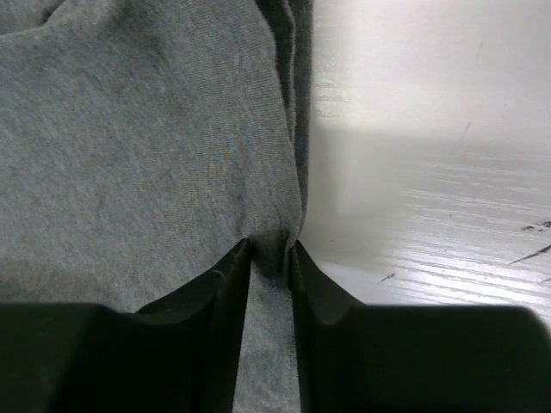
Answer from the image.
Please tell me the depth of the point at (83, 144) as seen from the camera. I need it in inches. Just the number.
6.1

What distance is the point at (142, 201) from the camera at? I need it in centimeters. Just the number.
15.9

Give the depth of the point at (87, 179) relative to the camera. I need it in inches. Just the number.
6.3

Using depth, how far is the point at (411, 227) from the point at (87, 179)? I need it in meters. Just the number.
0.150

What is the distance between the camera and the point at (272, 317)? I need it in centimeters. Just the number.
16.4

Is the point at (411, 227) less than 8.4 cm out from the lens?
nope

